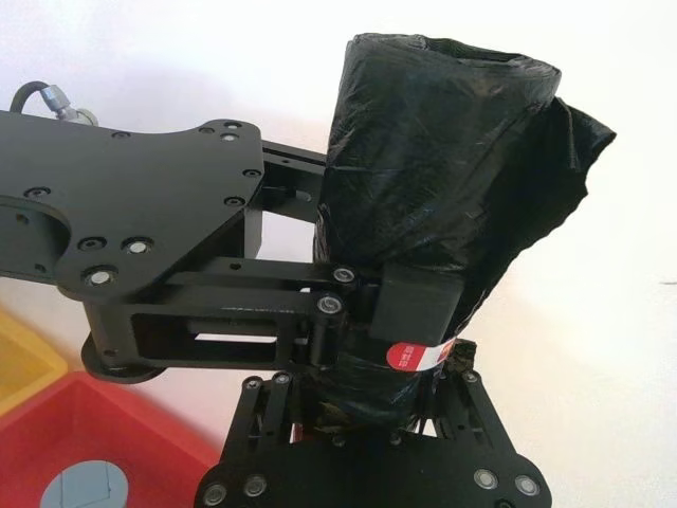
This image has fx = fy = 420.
The distance from the camera to the point at (x=462, y=316) is 10.5 cm.
The actual distance between the point at (x=409, y=283) and the point at (x=286, y=477) is close to 5.6 cm.
The point at (x=369, y=203) has a depth from the camera of 9.2 cm.
The point at (x=286, y=477) has a depth from the camera of 10.0 cm.
